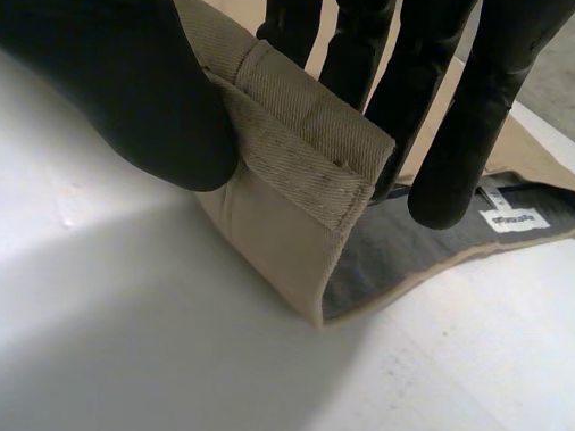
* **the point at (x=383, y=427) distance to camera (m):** 0.184
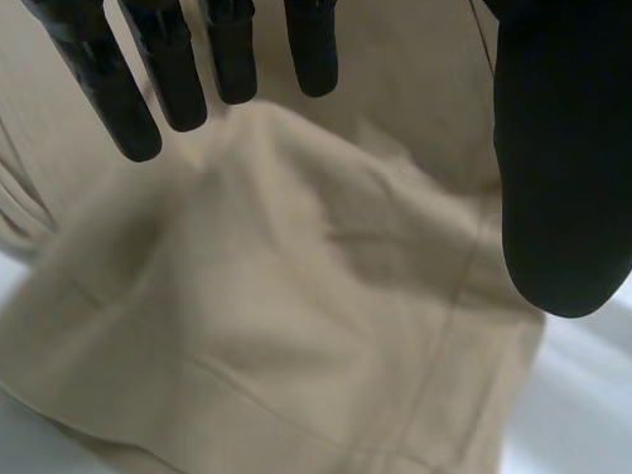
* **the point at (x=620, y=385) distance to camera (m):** 0.420
